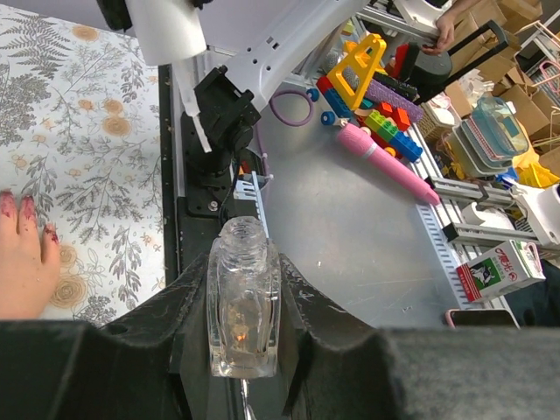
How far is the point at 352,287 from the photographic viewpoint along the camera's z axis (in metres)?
0.57

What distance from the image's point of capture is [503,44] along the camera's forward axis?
1518mm

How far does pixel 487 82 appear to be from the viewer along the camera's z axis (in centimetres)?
293.7

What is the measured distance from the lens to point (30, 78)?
517 mm

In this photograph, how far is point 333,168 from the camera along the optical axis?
70.5 cm

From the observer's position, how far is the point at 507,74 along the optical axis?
320.1cm

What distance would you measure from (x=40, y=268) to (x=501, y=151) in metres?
2.49

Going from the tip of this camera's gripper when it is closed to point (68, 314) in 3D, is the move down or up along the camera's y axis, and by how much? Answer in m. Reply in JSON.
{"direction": "down", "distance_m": 0.090}

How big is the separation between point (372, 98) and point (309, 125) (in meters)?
0.20

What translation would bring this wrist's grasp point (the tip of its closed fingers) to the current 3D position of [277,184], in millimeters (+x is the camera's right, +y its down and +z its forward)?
(10, -62, 472)

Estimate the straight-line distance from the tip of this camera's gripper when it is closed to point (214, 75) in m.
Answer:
0.36

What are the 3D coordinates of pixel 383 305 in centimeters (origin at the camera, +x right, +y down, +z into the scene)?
(15.5, 14.4, 57.7)

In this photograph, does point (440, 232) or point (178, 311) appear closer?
point (178, 311)

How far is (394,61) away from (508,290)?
67.7 cm

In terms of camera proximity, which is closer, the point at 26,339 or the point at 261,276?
the point at 26,339

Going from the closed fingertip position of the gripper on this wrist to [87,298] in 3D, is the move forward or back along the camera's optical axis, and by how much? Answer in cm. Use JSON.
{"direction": "forward", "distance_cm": 24.4}

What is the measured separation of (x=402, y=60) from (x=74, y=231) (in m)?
0.88

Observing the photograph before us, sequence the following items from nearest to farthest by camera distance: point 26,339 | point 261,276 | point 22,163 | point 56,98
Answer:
point 26,339
point 261,276
point 22,163
point 56,98

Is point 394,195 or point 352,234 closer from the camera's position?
point 352,234

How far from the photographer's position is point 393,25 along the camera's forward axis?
1199 mm

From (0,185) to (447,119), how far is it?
8.513 ft

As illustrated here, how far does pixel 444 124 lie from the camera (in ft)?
8.12

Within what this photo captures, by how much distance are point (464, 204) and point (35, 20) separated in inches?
34.60

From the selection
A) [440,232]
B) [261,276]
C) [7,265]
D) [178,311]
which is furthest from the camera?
[440,232]

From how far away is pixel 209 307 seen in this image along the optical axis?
0.11 m

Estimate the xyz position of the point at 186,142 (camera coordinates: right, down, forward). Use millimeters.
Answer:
(-143, -103, 566)

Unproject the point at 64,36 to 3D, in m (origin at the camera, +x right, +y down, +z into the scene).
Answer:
(-0.356, -0.287, 0.591)
